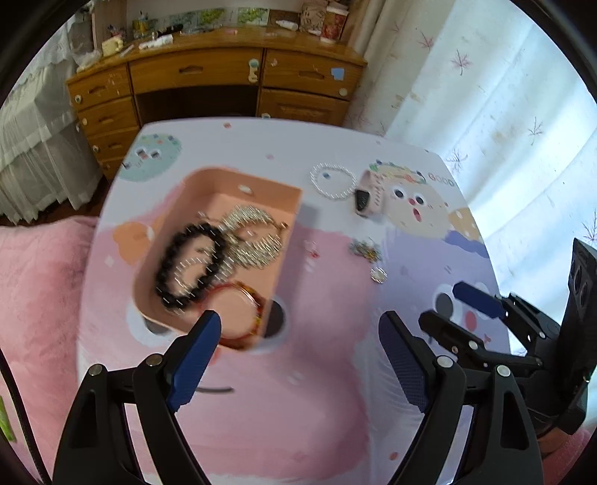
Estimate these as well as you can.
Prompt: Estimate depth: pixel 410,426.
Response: 19.2 cm

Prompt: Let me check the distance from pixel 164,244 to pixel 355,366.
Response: 23.9 cm

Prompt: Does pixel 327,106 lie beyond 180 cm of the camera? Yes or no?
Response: No

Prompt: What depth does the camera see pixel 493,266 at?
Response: 33.2 cm

